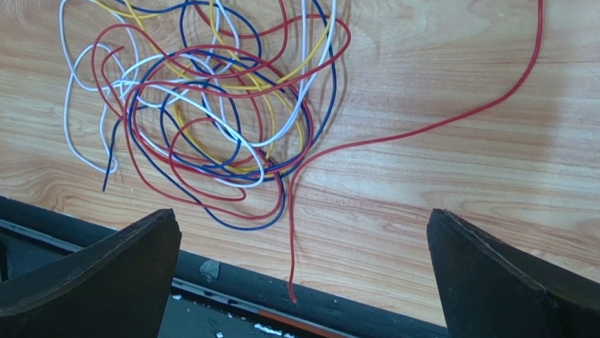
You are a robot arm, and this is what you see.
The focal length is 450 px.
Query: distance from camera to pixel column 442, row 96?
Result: Roughly 0.228 m from the viewpoint.
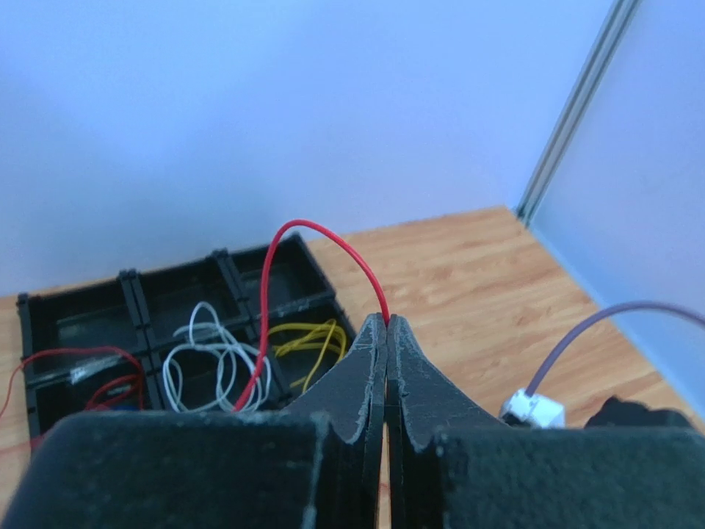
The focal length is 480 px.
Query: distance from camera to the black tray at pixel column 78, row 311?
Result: Roughly 0.679 m from the viewpoint.
